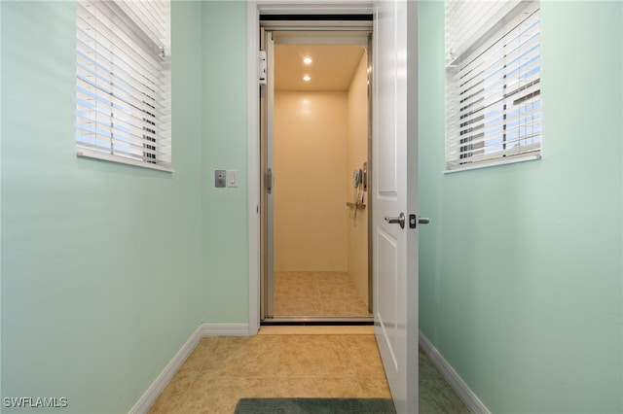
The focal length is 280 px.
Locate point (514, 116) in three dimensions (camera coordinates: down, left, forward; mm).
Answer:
(-341, -760, 1034)

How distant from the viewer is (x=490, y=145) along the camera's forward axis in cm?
116

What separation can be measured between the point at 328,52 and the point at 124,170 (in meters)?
2.21

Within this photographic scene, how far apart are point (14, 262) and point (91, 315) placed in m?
0.33

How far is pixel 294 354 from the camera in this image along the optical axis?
1661 mm

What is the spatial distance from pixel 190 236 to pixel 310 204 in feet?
6.70

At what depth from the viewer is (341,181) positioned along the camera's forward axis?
356 cm

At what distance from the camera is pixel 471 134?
1294mm

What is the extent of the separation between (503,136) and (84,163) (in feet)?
5.07

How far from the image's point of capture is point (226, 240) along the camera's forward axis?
6.09 feet

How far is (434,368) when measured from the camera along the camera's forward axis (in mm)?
1514

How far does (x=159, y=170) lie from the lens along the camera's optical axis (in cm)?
134

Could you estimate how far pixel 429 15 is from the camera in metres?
1.60

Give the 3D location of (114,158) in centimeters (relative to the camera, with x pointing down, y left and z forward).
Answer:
(-18, 73, 102)

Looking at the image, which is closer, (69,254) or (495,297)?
(69,254)

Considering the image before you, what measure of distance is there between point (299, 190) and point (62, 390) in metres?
2.94

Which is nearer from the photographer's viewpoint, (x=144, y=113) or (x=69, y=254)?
(x=69, y=254)

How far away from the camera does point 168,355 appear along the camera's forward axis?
143 cm

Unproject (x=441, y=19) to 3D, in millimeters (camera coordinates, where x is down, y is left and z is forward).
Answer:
(-1005, -697, 1481)

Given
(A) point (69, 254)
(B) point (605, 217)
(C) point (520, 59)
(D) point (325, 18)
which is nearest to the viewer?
(B) point (605, 217)

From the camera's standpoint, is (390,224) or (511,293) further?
(390,224)

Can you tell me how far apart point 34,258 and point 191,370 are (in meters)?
1.08

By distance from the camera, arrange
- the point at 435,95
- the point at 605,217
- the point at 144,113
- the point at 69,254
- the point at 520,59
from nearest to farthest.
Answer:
the point at 605,217 → the point at 69,254 → the point at 520,59 → the point at 144,113 → the point at 435,95
